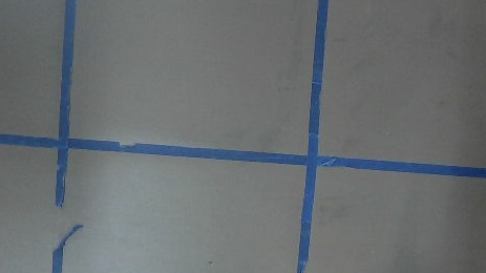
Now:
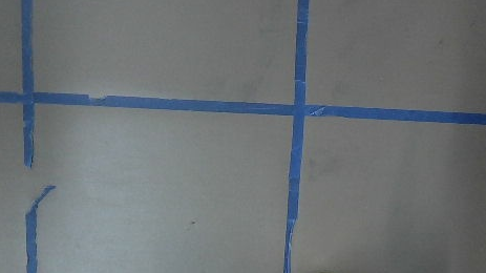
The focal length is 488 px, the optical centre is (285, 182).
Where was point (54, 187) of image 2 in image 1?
[81, 226]
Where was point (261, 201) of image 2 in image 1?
[275, 243]
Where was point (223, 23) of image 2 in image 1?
[245, 81]
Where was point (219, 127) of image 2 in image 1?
[238, 174]
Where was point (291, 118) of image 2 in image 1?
[304, 167]
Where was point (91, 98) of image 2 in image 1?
[122, 145]
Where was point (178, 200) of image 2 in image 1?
[198, 240]
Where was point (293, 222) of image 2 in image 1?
[304, 263]
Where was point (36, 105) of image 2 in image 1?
[69, 150]
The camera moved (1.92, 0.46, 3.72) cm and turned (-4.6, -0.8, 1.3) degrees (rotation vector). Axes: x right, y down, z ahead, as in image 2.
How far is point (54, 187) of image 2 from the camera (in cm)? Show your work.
In image 1: (81, 226)
Lens distortion: small
With the camera's turn undone = (81, 226) rotated by (4.6, 0.8, -1.3) degrees = (90, 191)
Shift in x = 90 - 54 = 36 px
Pixels from centre = 90 - 285 = -195 px
Depth = (focal length * move right - pixels from centre * move ahead) / shift = (488 * 1.92 - (-195) * 3.72) / 36 = (936.96 - (-725.4)) / 36 = 1662.36 / 36 = 46.2 cm
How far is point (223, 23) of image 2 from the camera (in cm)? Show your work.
In image 1: (245, 81)
Lens distortion: small
With the camera's turn undone = (245, 81) rotated by (4.6, 0.8, -1.3) degrees = (248, 40)
Shift in x = 248 - 223 = 25 px
Pixels from centre = 248 - 285 = -37 px
Depth = (focal length * move right - pixels from centre * move ahead) / shift = (488 * 1.92 - (-37) * 3.72) / 25 = (936.96 - (-137.64)) / 25 = 1074.6 / 25 = 43.0 cm
